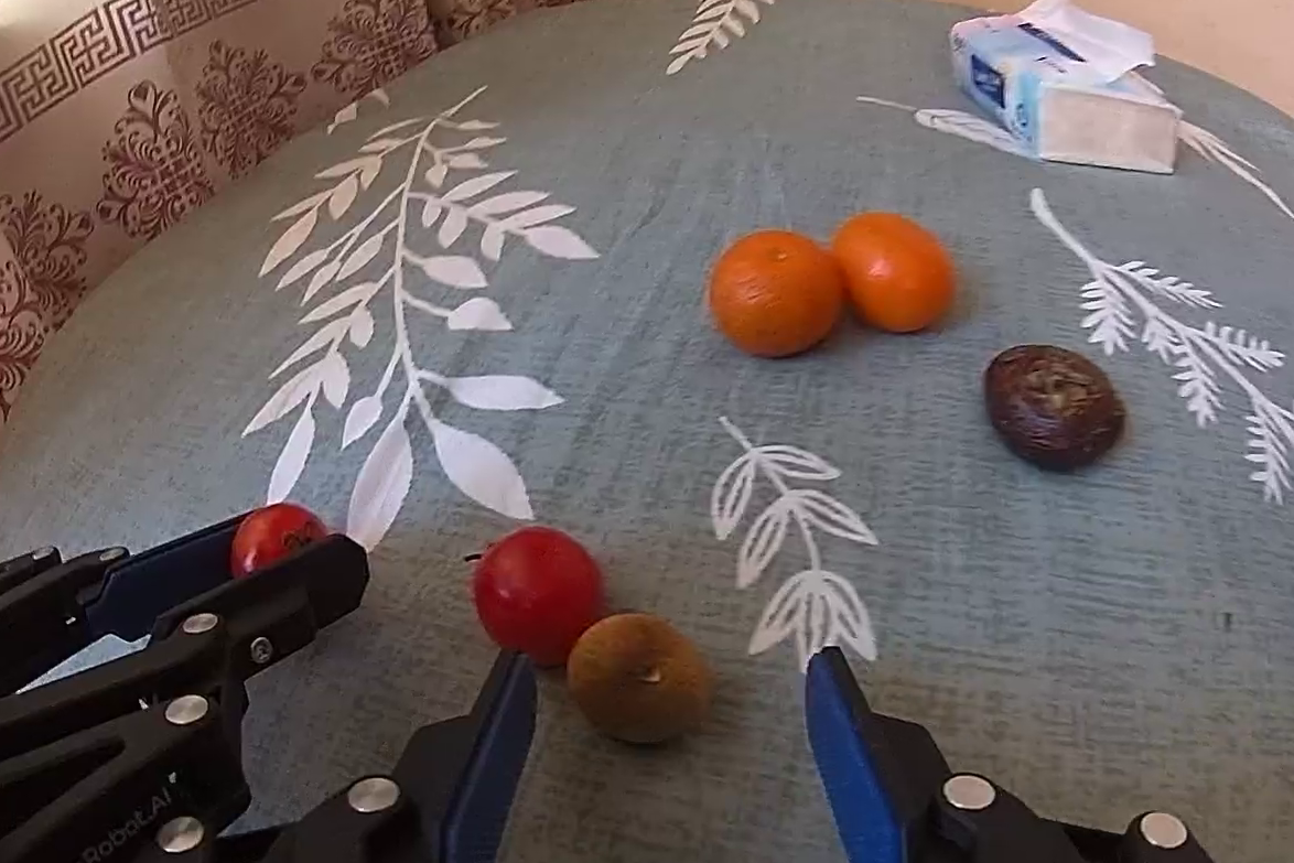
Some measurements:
To crop the dark avocado near [1054, 405] out of the photo while keeping the brown fruit near [640, 678], which edge should you trim from: bottom or top? Answer in JSON.
=> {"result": "top"}
If the tomato near [277, 537] were pushed sideways toward the image's nearest edge, would it go left or right? Answer in JSON.
=> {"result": "left"}
For someone standing behind the camera and facing the same way, is the dark avocado near [1054, 405] to their left or right of the tomato near [277, 537]? Answer in JSON.
=> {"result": "right"}
When adding a border on one side to centre the tissue box near [1070, 94], which side is left without a border, right or left? Answer in JSON.
=> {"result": "left"}
